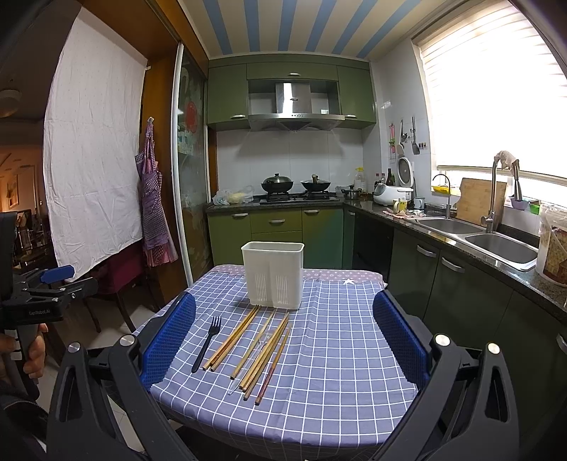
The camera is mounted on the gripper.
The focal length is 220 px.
Depth of point (172, 143) from the viewer?
Its depth is about 1.21 m.
For point (146, 125) and point (403, 195), which is farther from the camera?
Point (403, 195), I'd say.
How far apart, point to point, are point (270, 343) and point (348, 395)?
I get 0.20 m.
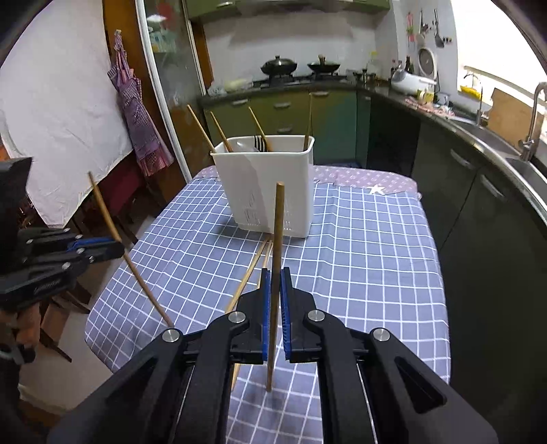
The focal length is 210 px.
Depth of point (127, 209) from the viewer?
Its depth is about 1.25 m.
For point (282, 99) and point (105, 200), which is farther from the camera?
Point (282, 99), I'd say.
How far apart, point to point, are point (172, 235) and point (127, 209)?
I get 1.19 m.
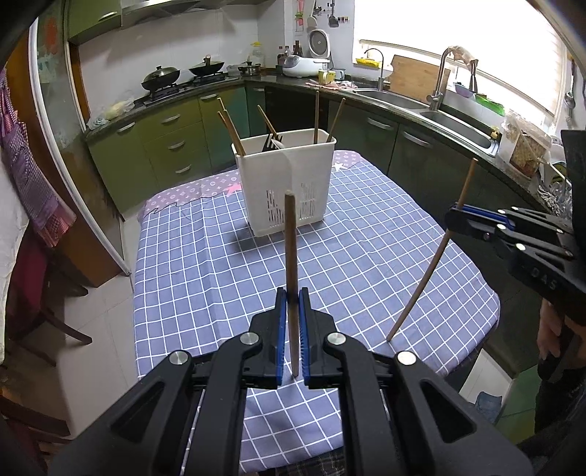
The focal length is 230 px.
Depth of point (337, 312) from the viewer?
Its depth is about 0.29 m.
For point (194, 188) and point (216, 92), which is farther from the camera?
Point (216, 92), I'd say.
How far apart, point to point, are point (242, 93) and point (296, 103)?
I get 0.63 m.
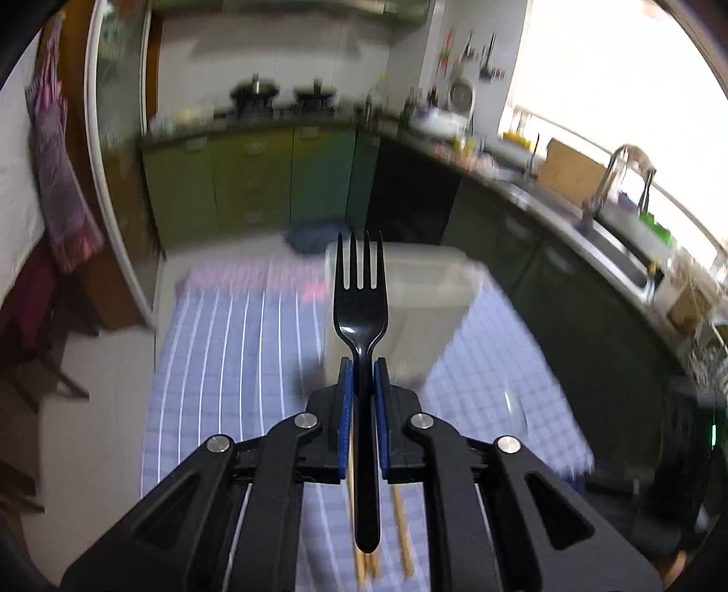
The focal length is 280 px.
Depth of point (157, 154) from the viewer?
Its depth is about 1.03 m.
For point (445, 452) and point (440, 215), which is farther from the camera?
Point (440, 215), I'd say.
How far apart, point to point, are point (177, 108) and point (157, 154)?
I get 0.57 m.
